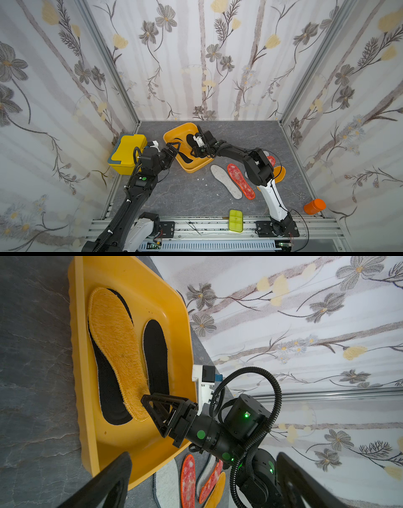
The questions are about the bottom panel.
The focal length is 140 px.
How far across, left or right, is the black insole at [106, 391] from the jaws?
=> It's 16.8cm left.
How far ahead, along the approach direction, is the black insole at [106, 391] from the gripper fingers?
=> Roughly 14.4cm.
